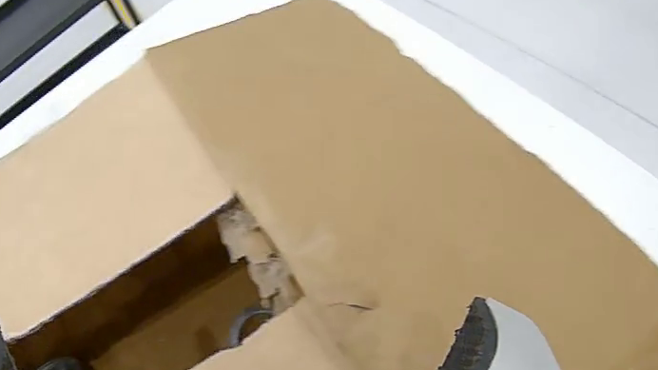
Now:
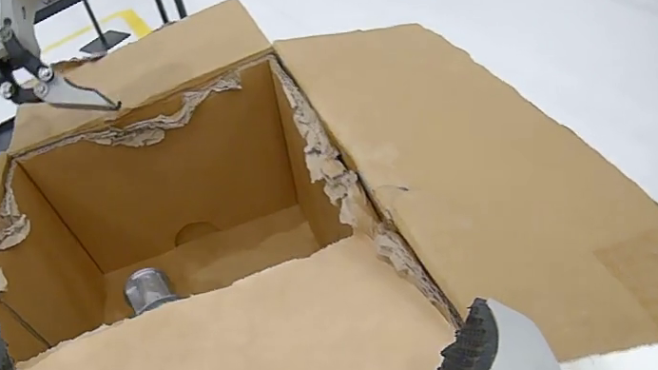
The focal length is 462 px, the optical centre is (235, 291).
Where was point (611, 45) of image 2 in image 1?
out of view
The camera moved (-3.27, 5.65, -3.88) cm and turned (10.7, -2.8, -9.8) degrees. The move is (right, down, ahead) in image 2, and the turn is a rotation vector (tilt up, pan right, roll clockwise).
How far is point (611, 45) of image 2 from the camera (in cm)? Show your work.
In image 1: out of view, so can't triangulate
Estimated depth ≈ 142.2 cm
